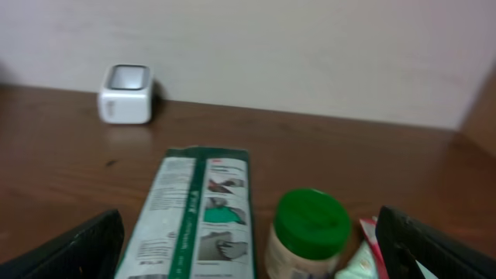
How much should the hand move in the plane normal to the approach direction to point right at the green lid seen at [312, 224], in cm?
5.7 to the right, then 8.6 down

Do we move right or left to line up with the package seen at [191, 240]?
left

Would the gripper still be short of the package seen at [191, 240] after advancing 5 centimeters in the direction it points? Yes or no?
yes

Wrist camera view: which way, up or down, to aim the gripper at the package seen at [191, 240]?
down

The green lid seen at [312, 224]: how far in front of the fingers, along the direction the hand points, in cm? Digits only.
9.4

